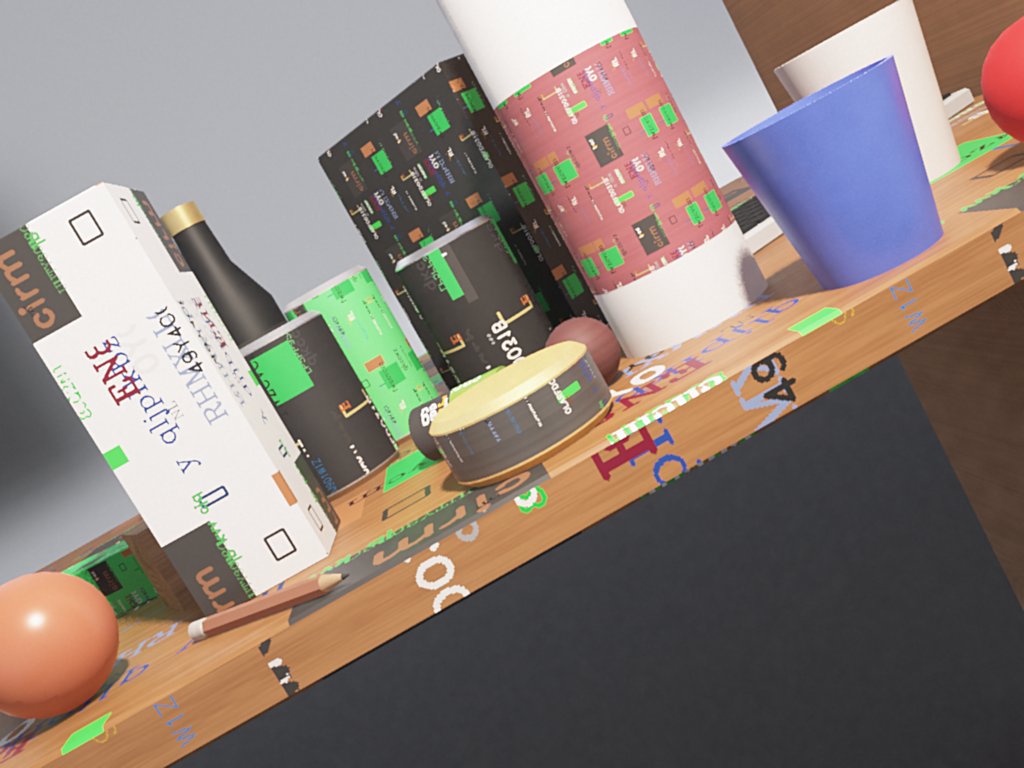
Operator: What's the range from the camera to the surface at (511, 22)? No need to be exact. Tell me briefly.
Robot: The camera is 0.52 m from the surface at (511, 22).
Operator: I'm checking: the ball at (53, 644) further than 0.3 m from the camera?
Robot: Yep.
Operator: Distance of the can at (521, 415) from the lens? No need to be exact. Tell me briefly.
Robot: Around 0.45 m.
Operator: What's the camera depth reading for the pencil at (265, 605)? No need to be exact. Tell me briefly.
Robot: 0.45 m.
Operator: Find the real distance, not the image one, between the surface at (620, 325) and the pencil at (265, 605). No need to be exact. Tell me briefly.
Robot: Best guess: 0.24 m.
Operator: Which one is less deep in the scene, the surface at (109, 534) or the box at (166, 395)? Tell me briefly.
Robot: The box at (166, 395), by the look of it.
Operator: Measured from the camera, is the surface at (446, 551) farther than the surface at (620, 325)?
Robot: Nope.
Operator: If you stretched a string from the can at (521, 415) straight to the box at (166, 395), how long would it be? No need to be exact. Tell me briefly.
Robot: 0.17 m
